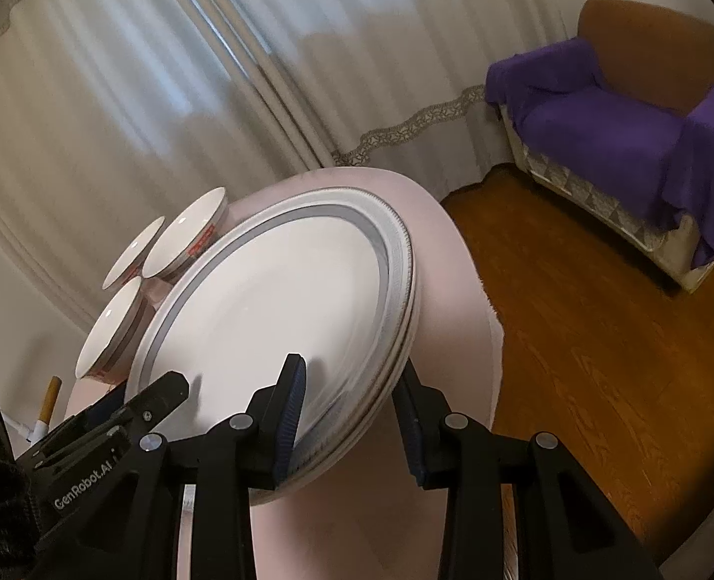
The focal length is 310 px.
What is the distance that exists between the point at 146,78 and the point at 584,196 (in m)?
1.43

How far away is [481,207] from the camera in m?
1.12

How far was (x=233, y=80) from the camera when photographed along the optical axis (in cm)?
71.7

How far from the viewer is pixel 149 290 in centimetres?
22.6

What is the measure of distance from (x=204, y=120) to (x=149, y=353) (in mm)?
926

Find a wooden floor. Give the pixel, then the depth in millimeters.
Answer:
(601,328), 623 millimeters

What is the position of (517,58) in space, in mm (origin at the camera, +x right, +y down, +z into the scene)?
(559, -786, 723)

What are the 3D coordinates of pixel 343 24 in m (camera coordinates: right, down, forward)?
(-0.034, -0.844, 0.711)

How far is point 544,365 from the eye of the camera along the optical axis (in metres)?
0.66

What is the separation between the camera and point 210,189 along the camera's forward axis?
0.94m

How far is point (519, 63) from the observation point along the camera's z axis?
0.71 m

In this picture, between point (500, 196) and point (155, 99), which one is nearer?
point (155, 99)

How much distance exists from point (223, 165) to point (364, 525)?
1.06m

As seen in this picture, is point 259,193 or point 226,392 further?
point 259,193

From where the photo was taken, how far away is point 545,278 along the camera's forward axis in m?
0.81

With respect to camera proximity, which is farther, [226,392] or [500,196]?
[500,196]

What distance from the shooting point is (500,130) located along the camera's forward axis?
1042 millimetres

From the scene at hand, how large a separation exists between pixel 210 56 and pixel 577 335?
1.33 meters

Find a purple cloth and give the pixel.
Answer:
(626, 134)
